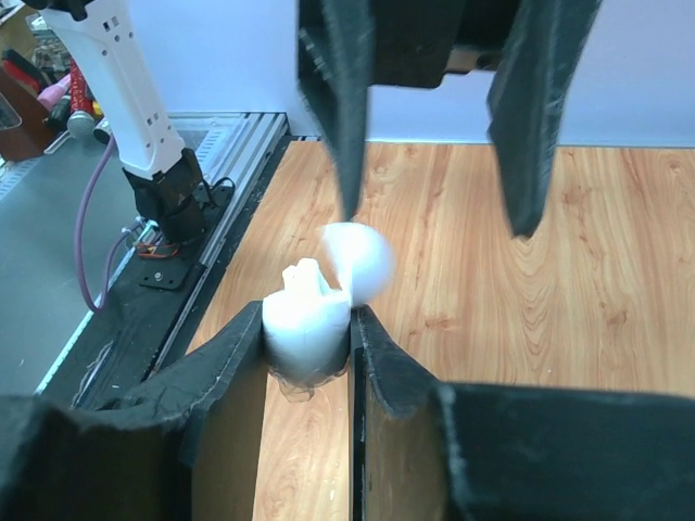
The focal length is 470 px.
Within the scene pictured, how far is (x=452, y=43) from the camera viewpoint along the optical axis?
7.08 inches

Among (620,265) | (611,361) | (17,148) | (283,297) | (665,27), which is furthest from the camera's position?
(17,148)

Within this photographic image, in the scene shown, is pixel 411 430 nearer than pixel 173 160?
Yes

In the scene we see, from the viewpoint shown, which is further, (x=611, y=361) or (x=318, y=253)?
(x=318, y=253)

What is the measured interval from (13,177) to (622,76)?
104.2 centimetres

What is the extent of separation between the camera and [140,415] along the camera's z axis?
0.061 metres

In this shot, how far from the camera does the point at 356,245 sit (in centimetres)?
13.2

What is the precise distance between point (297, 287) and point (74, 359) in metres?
0.555

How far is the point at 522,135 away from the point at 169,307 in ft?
1.756

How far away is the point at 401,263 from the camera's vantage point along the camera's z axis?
0.588 m

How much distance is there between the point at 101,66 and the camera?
0.436m

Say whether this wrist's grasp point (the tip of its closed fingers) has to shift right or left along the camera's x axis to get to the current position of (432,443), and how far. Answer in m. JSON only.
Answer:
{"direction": "right", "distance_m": 0.021}

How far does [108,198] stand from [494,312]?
628mm

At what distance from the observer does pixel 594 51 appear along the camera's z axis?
648 millimetres

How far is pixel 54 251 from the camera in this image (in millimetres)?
692

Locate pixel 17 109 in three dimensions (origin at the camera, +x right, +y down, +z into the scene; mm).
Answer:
(-629, -289, 845)

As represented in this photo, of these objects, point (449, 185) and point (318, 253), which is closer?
point (318, 253)

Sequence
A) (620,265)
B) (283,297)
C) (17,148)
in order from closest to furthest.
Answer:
(283,297) → (620,265) → (17,148)

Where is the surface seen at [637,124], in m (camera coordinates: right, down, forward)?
(0.430, -0.202, 0.710)

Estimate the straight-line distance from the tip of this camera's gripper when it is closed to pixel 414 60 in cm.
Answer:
11.1

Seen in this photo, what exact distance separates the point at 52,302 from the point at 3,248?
0.612ft

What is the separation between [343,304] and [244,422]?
0.123ft

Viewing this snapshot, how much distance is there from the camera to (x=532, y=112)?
5.55 inches

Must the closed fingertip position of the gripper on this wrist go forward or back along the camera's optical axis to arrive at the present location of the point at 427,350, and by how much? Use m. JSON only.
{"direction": "forward", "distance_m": 0.357}

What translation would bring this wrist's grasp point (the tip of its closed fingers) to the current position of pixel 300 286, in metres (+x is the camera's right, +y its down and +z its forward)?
(0.002, -0.011, -0.030)

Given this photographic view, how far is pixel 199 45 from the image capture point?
2.564 ft

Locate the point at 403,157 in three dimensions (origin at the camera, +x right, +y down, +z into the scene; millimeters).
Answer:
(85, -157, 720)
